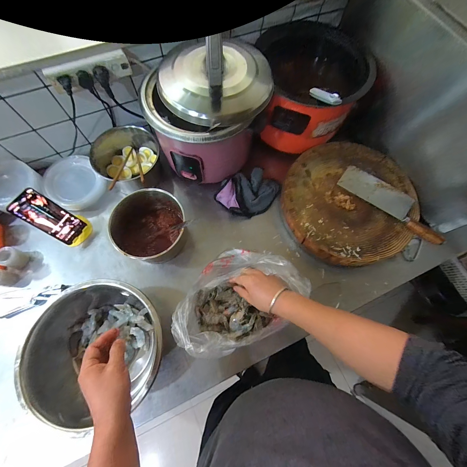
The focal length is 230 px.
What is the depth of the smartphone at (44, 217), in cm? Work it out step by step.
Edges: (15, 198), (87, 238)
Actual size parallel to the image plane: about 22.0 cm
Size in pixels = sqrt((87 - 15)^2 + (238 - 198)^2) = 82 px
Depth = focal length * actual size / size in pixels = 230 * 22.0 / 82 = 61.7 cm
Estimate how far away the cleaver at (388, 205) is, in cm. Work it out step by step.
Edges: (342, 174), (444, 239)
Actual size parallel to the image plane: about 34.7 cm
Size in pixels = sqrt((444 - 342)^2 + (239 - 174)^2) = 121 px
Depth = focal length * actual size / size in pixels = 230 * 34.7 / 121 = 66.0 cm
